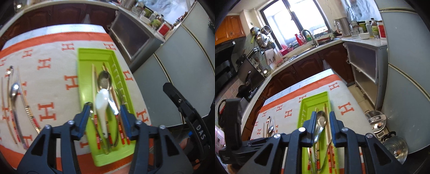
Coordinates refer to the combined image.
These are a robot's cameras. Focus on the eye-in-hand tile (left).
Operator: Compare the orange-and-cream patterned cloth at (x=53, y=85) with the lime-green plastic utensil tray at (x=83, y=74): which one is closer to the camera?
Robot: orange-and-cream patterned cloth
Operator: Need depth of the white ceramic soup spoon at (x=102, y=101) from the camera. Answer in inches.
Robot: 7.2
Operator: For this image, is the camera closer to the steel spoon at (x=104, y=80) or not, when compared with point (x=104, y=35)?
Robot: yes
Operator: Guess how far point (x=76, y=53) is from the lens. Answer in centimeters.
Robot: 25.6
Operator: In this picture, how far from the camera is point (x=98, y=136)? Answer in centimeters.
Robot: 16.4
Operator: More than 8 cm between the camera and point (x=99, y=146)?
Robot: yes
